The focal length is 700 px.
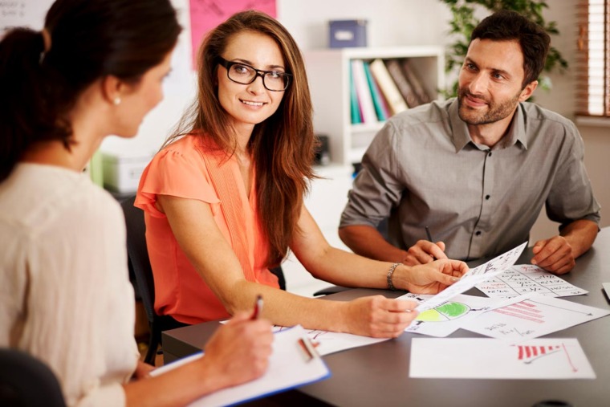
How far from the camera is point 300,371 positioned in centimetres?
118

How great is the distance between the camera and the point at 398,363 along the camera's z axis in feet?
4.29

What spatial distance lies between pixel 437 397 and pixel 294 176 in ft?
3.16

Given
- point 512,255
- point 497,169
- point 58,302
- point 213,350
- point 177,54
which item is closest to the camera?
point 58,302

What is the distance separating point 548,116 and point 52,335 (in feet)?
6.36

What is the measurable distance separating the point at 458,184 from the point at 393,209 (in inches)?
10.6

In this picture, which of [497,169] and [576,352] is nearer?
[576,352]

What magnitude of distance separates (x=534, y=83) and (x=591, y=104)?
1.90m

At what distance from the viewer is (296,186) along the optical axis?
6.61 ft

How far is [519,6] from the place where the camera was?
391 centimetres

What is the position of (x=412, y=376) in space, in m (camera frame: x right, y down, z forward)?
(0.19, 0.31, 1.25)

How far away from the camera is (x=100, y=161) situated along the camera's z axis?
3.55 meters

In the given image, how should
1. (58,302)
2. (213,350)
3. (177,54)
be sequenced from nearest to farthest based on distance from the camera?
(58,302), (213,350), (177,54)

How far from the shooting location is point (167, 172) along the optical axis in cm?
175

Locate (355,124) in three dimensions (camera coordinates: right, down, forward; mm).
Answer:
(305, -483, 4258)

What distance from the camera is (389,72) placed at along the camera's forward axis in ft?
14.3

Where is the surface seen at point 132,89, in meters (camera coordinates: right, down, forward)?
(-0.28, -0.19, 1.15)

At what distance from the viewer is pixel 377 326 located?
142cm

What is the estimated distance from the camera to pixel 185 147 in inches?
72.1

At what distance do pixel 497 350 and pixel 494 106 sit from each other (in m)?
1.14

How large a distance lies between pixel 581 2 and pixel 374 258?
103 inches

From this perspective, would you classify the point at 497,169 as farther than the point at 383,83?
No

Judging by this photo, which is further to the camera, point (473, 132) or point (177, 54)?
point (177, 54)
